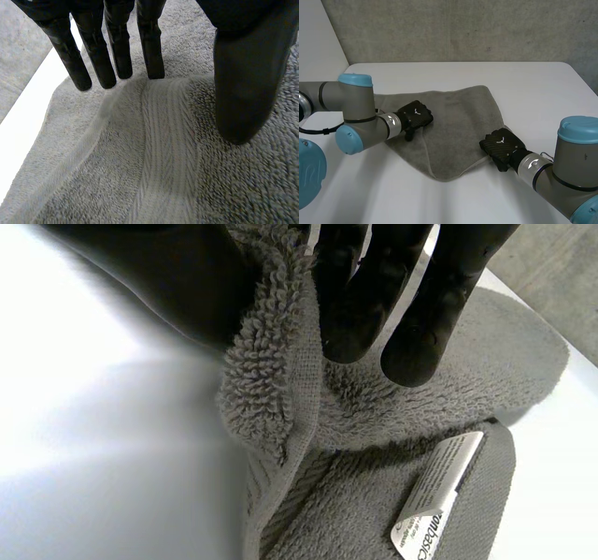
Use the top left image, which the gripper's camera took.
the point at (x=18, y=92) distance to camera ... 496 millimeters
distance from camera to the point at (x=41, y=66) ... 529 millimeters
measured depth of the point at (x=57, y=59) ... 492 millimeters
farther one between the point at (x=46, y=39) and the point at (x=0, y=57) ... the point at (x=46, y=39)
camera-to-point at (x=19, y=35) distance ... 504 millimeters
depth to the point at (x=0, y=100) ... 464 millimeters
